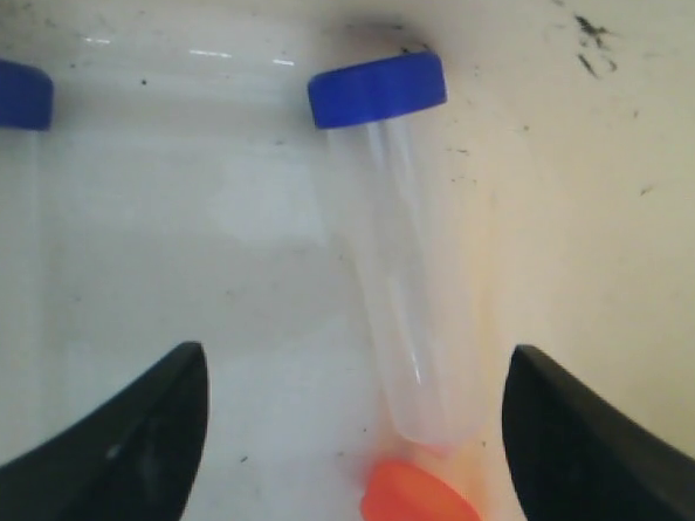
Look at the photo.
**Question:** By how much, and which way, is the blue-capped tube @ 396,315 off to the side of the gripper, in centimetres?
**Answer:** Right by 1.0 cm

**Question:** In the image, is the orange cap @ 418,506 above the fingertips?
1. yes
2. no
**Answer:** 2.

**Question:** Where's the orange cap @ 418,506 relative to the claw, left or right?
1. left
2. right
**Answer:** 2.

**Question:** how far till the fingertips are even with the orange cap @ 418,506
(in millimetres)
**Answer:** 21 mm

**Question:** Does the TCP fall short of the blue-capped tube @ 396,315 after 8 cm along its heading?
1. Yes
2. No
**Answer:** 2.

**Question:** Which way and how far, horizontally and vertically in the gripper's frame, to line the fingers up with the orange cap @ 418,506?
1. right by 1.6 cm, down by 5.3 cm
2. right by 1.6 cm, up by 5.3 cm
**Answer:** 1.

